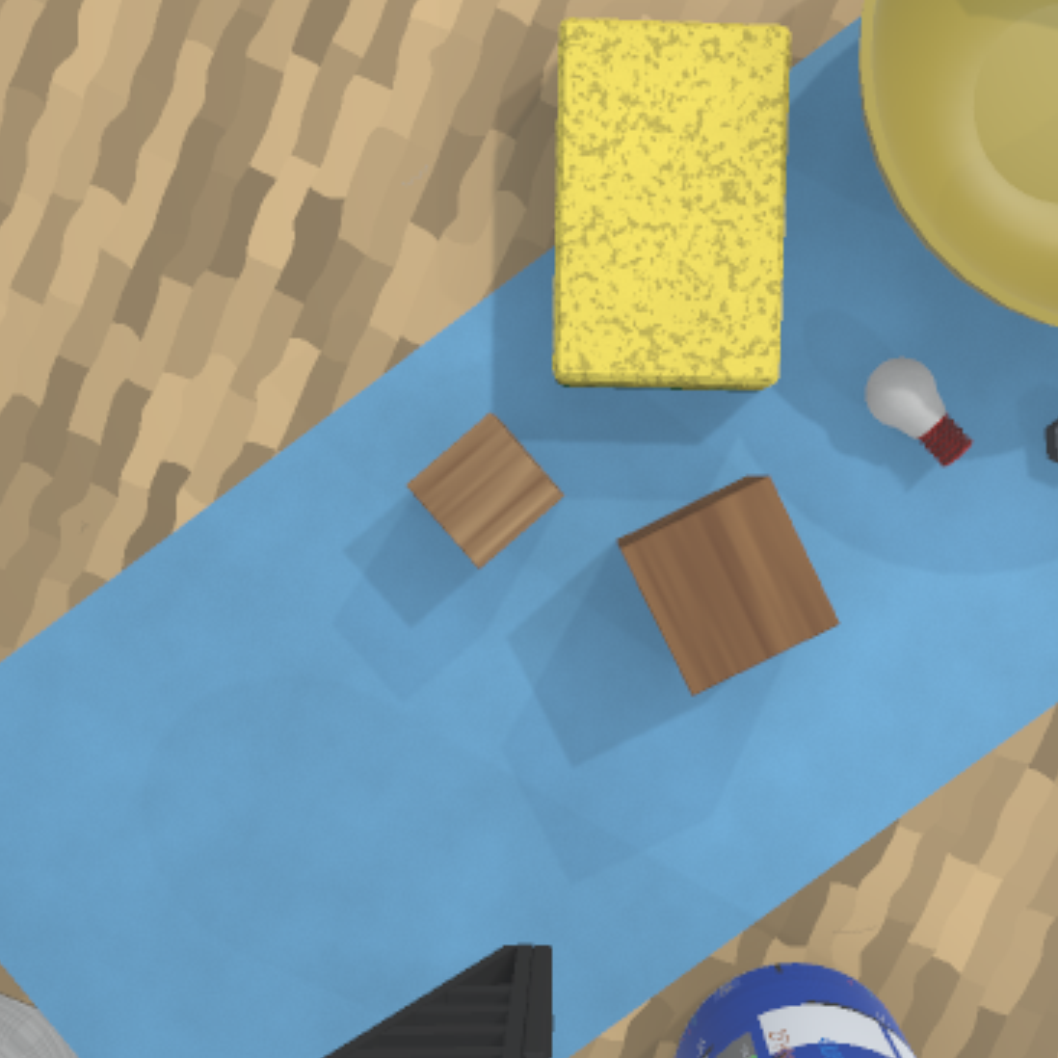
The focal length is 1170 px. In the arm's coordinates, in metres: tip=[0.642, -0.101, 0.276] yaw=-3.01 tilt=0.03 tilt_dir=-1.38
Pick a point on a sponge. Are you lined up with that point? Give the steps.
Sponge: at (669, 203)
Where the gripper would land: (696, 692)
Error right in the picture ≈ -0.007 m
Error up in the picture ≈ 0.132 m
Picture right, in the arm's axes = (cos(yaw), sin(yaw)) = (cos(-3.01), sin(-3.01)) = (-0.991, -0.131)
Picture up, in the arm's axes = (-sin(yaw), cos(yaw)) = (0.131, -0.991)
Move = error right × picture right + error up × picture up = -0.007 × (-0.991, -0.131) + 0.132 × (0.131, -0.991) = (0.024, -0.130) m
Goal = tip + move = (0.642, -0.101) + (0.024, -0.130) = (0.666, -0.231) m
Distance to move = √(0.024² + (-0.130)²) = 0.132 m
Lined up (within 0.02 m)? 0.132 ≥ 0.02, so no
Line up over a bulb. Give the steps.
Bulb: at (914, 409)
Where the gripper would land: (696, 692)
Error right in the picture ≈ 0.065 m
Error up in the picture ≈ 0.077 m
Picture right, in the arm's axes = (cos(yaw), sin(yaw)) = (cos(-3.01), sin(-3.01)) = (-0.991, -0.131)
Picture up, in the arm's axes = (-sin(yaw), cos(yaw)) = (0.131, -0.991)
Move = error right × picture right + error up × picture up = 0.065 × (-0.991, -0.131) + 0.077 × (0.131, -0.991) = (-0.054, -0.085) m
Goal = tip + move = (0.642, -0.101) + (-0.054, -0.085) = (0.588, -0.186) m
Distance to move = √((-0.054)² + (-0.085)²) = 0.101 m
Lined up already (within 0.02 m)? 0.101 ≥ 0.02, so no
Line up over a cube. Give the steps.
Cube: at (484, 489)
Where the gripper would land: (696, 692)
Error right in the picture ≈ -0.057 m
Error up in the picture ≈ 0.054 m
Picture right, in the arm's axes = (cos(yaw), sin(yaw)) = (cos(-3.01), sin(-3.01)) = (-0.991, -0.131)
Picture up, in the arm's axes = (-sin(yaw), cos(yaw)) = (0.131, -0.991)
Move = error right × picture right + error up × picture up = -0.057 × (-0.991, -0.131) + 0.054 × (0.131, -0.991) = (0.064, -0.046) m
Goal = tip + move = (0.642, -0.101) + (0.064, -0.046) = (0.706, -0.147) m
Distance to move = √(0.064² + (-0.046)²) = 0.079 m
Lined up already (within 0.02 m)? 0.079 ≥ 0.02, so no
